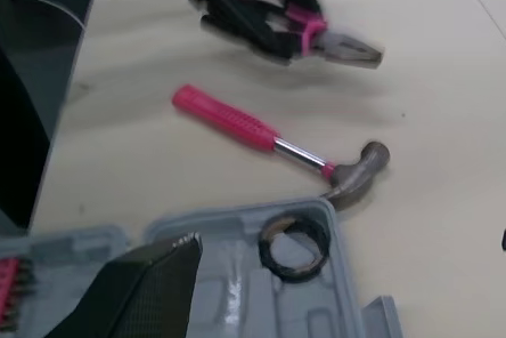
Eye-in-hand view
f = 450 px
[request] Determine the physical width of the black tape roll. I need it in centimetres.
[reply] 4.5 cm
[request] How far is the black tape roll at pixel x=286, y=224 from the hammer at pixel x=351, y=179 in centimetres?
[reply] 5.5 cm
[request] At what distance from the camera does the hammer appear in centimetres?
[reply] 30.2 cm
